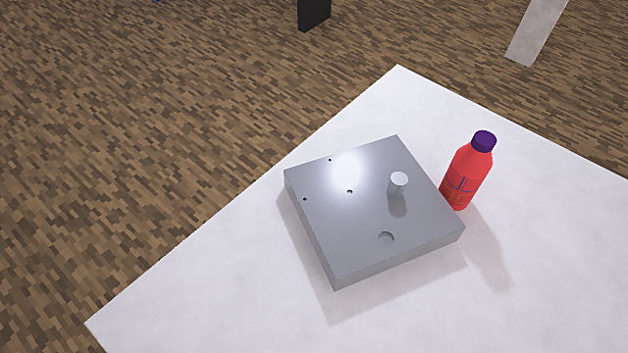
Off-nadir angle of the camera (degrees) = 37
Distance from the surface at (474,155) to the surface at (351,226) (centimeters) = 19
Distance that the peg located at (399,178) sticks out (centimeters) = 3
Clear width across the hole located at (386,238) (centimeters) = 2
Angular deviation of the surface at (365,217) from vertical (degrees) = 90
